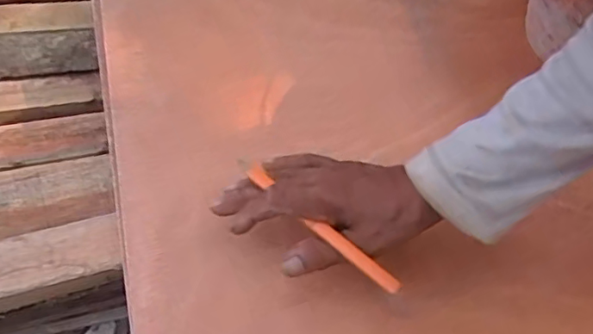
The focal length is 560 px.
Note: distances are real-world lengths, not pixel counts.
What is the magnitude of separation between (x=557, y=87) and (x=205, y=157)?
315 mm

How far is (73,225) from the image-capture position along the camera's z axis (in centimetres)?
53.8

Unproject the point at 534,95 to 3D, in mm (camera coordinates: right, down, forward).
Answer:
(170, -51, 401)

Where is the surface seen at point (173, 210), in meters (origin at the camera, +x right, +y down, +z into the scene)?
(-0.113, 0.040, 0.518)

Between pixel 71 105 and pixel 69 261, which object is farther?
pixel 71 105

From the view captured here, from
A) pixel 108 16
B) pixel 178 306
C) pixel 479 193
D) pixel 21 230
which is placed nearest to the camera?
pixel 479 193

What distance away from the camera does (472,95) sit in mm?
608

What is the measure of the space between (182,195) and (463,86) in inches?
12.72

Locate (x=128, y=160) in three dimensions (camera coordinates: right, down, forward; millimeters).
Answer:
(-159, -6, 532)

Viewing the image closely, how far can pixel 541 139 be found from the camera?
0.39 m

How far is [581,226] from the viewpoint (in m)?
0.54

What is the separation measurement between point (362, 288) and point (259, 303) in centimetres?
9.3

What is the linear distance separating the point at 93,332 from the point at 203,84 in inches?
12.05

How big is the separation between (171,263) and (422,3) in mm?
425

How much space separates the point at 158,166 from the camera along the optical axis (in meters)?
0.53

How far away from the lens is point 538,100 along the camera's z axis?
1.306 ft

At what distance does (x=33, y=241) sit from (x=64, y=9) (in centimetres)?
32.2

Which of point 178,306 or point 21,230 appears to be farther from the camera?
point 21,230

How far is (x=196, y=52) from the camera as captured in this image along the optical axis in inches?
24.24

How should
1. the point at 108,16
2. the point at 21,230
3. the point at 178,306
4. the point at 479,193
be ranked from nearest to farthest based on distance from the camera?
1. the point at 479,193
2. the point at 178,306
3. the point at 21,230
4. the point at 108,16

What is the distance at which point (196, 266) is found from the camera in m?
0.50

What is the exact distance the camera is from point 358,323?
1.606ft
